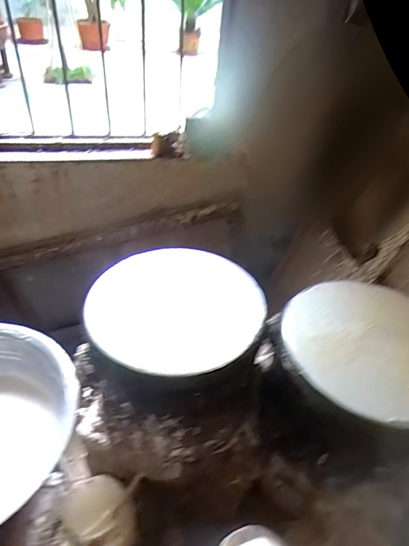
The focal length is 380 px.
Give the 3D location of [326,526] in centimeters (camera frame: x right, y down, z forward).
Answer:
(25.9, 54.1, 80.3)

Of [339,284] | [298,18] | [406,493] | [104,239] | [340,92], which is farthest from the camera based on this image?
[104,239]

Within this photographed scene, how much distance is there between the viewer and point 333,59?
1.169 m

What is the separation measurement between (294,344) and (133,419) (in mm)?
376

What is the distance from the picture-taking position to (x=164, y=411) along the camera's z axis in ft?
2.455

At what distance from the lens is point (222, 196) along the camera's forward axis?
1.494 metres

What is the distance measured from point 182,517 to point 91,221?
115.1 centimetres

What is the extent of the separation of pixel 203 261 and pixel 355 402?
465 millimetres

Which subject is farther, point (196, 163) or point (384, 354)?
point (196, 163)

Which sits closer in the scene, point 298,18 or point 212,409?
point 212,409

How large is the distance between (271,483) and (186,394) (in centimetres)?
41.5

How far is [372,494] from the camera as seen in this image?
0.740 metres

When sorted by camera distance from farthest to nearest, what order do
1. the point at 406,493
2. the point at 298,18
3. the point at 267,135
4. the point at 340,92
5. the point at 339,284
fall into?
the point at 267,135
the point at 340,92
the point at 298,18
the point at 339,284
the point at 406,493

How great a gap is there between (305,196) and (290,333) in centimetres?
77.8

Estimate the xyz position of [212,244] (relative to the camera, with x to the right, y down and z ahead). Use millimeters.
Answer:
(34, -117, 1527)

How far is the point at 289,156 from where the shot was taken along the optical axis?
4.488 feet

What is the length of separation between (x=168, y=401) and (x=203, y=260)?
1.180 feet

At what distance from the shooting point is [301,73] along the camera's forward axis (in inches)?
46.28

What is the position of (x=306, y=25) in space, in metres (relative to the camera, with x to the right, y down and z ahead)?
(0.290, -0.704, 1.072)

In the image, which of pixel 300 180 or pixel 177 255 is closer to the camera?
pixel 177 255

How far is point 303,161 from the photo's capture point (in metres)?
1.365

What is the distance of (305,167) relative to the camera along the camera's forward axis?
4.509 ft

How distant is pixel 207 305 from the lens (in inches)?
37.49
